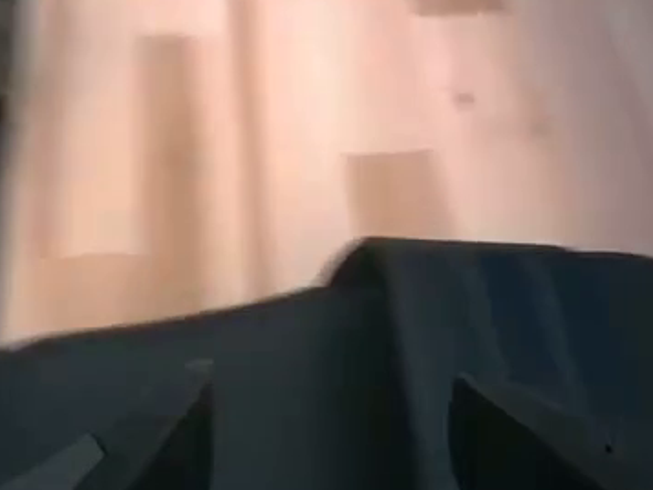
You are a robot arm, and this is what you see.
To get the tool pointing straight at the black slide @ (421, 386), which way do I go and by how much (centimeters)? 2.7 cm to the right, 2.3 cm down
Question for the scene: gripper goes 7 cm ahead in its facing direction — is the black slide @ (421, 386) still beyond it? no
